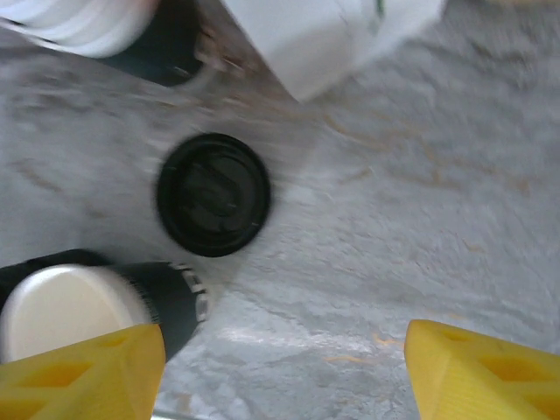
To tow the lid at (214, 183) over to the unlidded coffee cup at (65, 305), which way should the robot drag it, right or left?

Left

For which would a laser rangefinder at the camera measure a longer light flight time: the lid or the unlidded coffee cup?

The lid

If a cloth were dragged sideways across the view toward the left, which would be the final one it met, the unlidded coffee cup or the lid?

The unlidded coffee cup

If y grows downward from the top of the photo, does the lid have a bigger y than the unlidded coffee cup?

No

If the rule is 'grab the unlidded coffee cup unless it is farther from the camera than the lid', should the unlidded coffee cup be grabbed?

Yes

